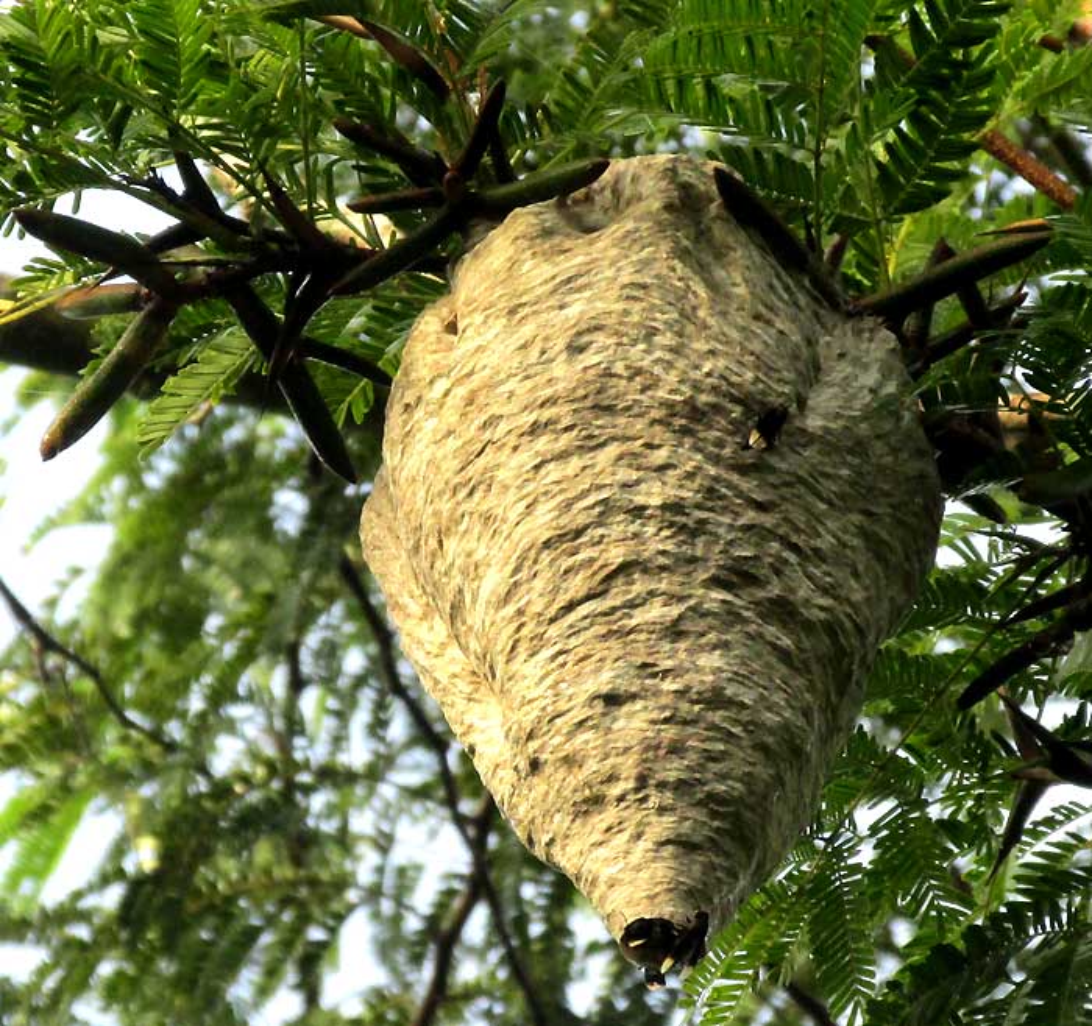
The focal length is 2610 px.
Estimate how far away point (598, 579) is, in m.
0.44
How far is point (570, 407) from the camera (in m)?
0.47
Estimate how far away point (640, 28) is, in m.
0.52
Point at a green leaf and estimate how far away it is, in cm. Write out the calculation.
Pixel: (197, 385)
Edges: (139, 442), (248, 339)
Size in pixels = sqrt((248 - 139)**2 + (442 - 339)**2) = 150 px
Real size ~ 3.1 cm
Depth = focal length * real size / size in pixels = 2610 * 3.1 / 150 = 53.9 cm
